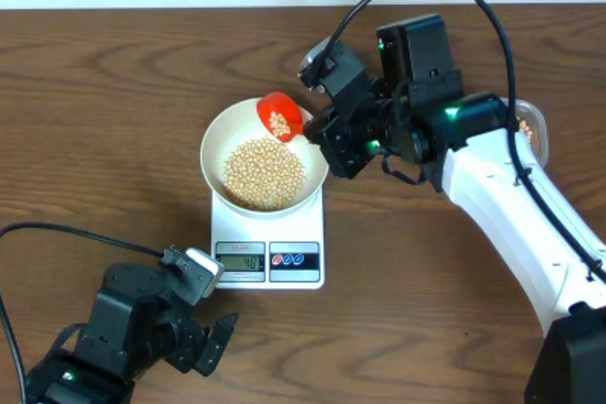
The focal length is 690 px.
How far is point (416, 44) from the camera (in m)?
0.615
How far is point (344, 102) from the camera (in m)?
0.746
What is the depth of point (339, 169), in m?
0.742
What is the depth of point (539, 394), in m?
0.496
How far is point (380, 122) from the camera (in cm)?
69.1
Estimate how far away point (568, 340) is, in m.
0.438
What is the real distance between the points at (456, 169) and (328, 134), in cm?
18.7
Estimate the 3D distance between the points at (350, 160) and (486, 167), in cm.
21.3
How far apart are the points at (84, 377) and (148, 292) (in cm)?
9.2
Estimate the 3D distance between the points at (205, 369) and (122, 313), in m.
0.188
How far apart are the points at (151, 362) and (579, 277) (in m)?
0.396
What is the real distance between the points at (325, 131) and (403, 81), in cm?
10.1
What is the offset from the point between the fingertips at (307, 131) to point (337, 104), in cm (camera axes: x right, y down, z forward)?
2.4, -1.6, -7.8
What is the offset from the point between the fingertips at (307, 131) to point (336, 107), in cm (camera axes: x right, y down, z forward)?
2.2, -1.2, -8.2
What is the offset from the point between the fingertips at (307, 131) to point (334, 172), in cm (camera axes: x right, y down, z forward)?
2.2, 5.8, -7.1
